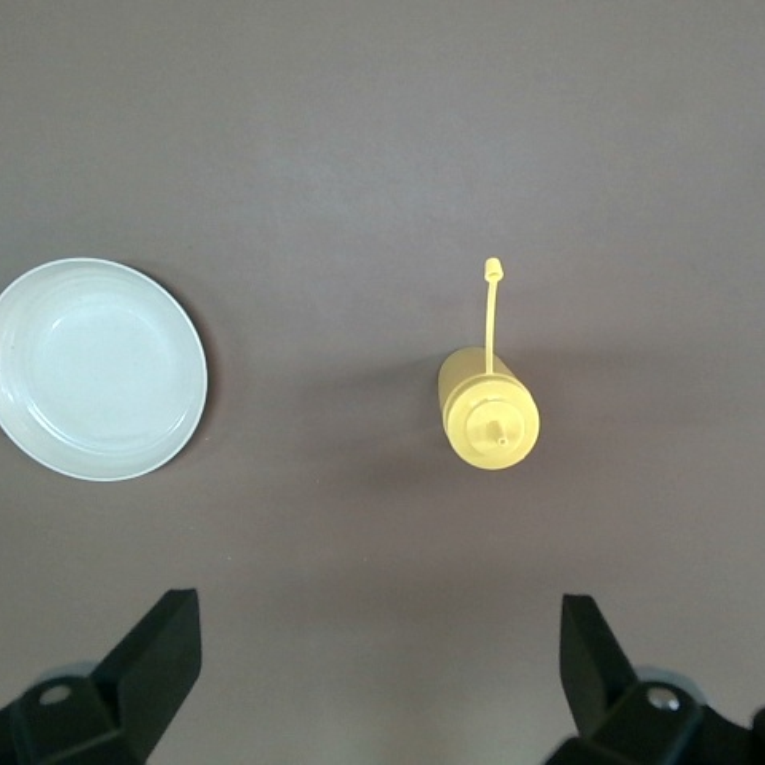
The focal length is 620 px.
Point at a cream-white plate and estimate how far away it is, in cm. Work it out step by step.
Pixel: (91, 354)
Opposite edges: (93, 258), (93, 480)
Apparent span = 480 − 258 = 222 px
Actual span ≈ 19.9 cm
Depth = focal length × actual span / apparent span = 620 × 19.9 / 222 = 55.6 cm
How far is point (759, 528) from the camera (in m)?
0.600
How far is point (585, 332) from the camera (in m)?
0.562
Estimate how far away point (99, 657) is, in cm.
61.3
